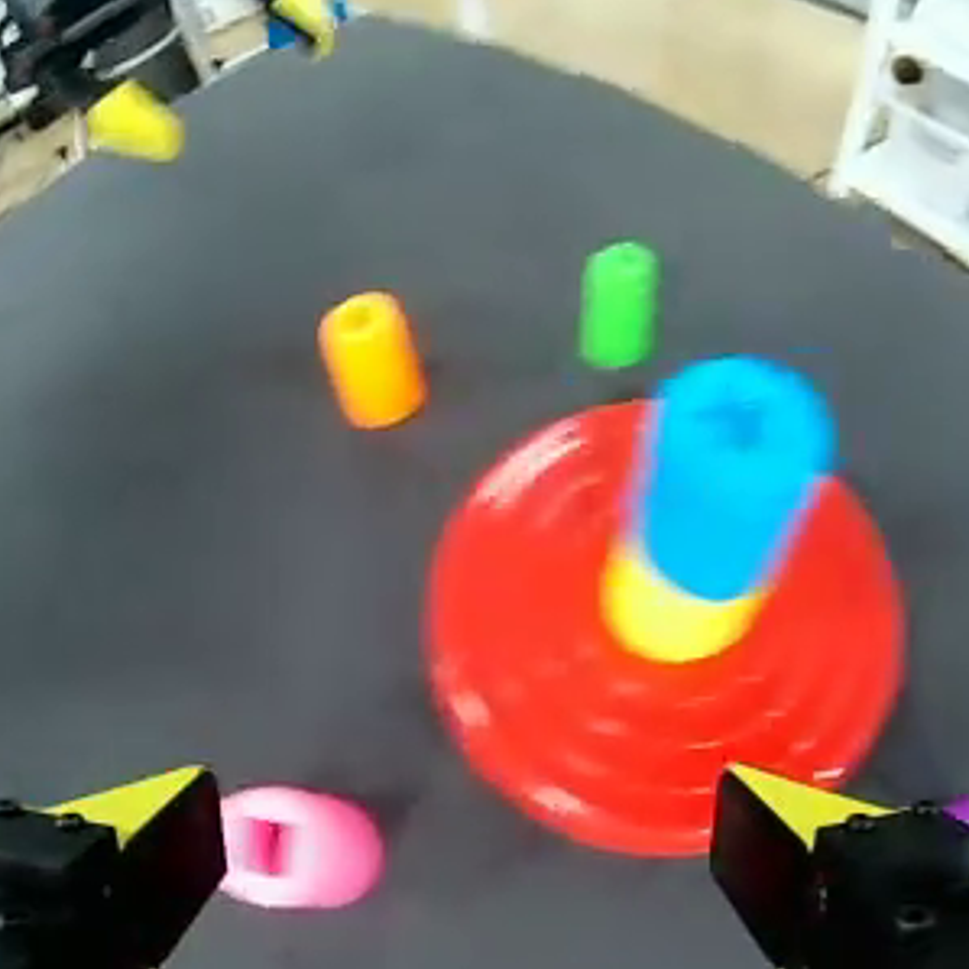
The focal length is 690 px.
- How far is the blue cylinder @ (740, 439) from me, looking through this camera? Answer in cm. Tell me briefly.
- Along the camera's viewing axis, the blue cylinder @ (740, 439) is 14 centimeters out.
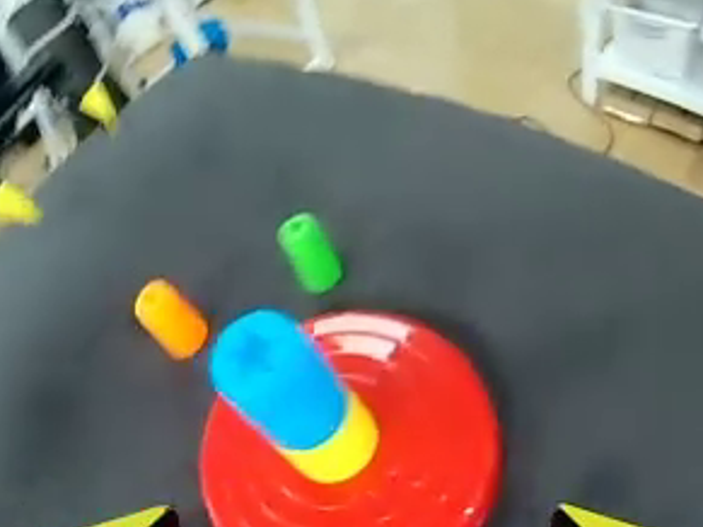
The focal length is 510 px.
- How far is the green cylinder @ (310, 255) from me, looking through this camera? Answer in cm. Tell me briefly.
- Along the camera's viewing axis, the green cylinder @ (310, 255) is 33 centimeters out.
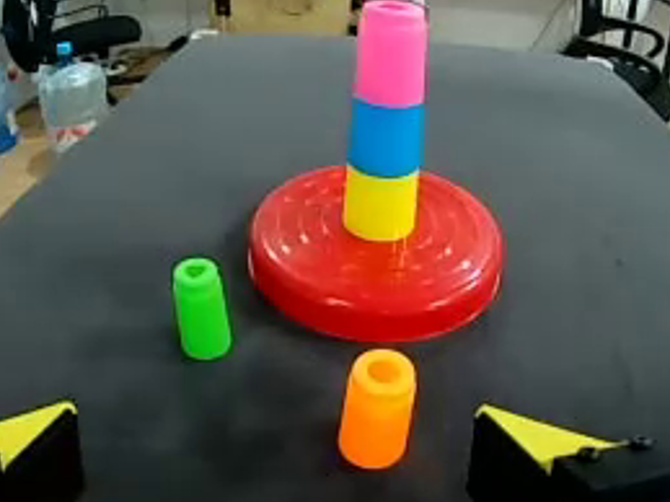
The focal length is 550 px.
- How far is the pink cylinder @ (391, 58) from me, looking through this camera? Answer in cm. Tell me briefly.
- Along the camera's viewing axis, the pink cylinder @ (391, 58) is 29 centimeters out.
